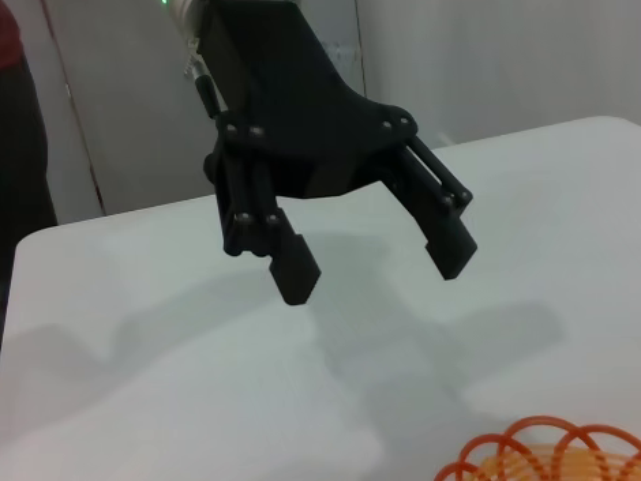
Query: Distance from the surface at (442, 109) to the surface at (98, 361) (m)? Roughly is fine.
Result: About 1.10m
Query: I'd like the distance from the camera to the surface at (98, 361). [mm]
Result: About 546mm
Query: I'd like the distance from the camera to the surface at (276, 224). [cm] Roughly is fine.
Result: About 30cm
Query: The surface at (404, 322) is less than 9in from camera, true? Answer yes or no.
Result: No
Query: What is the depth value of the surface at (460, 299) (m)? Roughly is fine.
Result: About 0.58m
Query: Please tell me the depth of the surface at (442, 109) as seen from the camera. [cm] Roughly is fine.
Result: About 153cm
